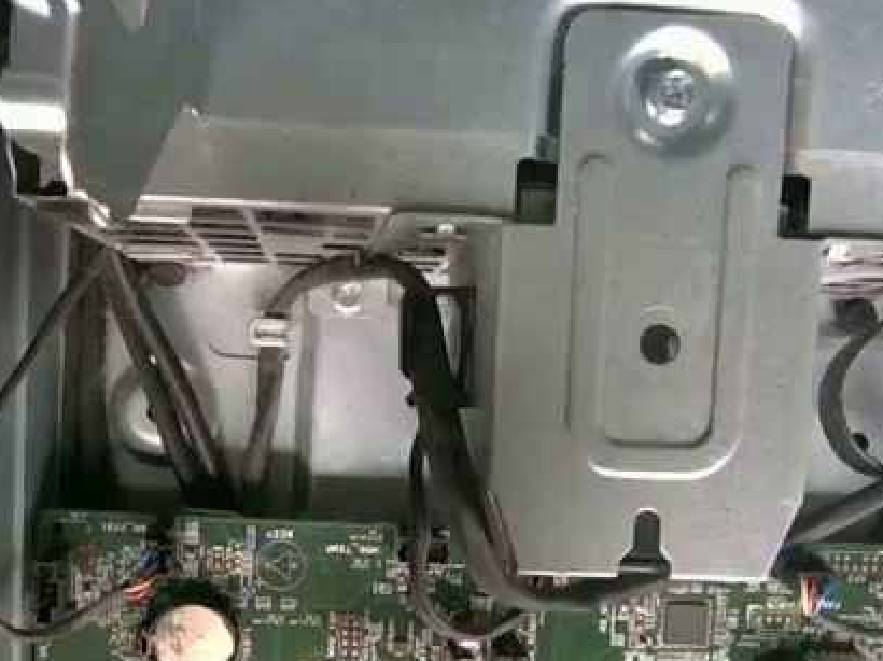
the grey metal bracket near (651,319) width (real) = 5.1 centimetres.
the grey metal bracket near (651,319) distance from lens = 12.7 centimetres.
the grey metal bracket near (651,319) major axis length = 8.1 centimetres.
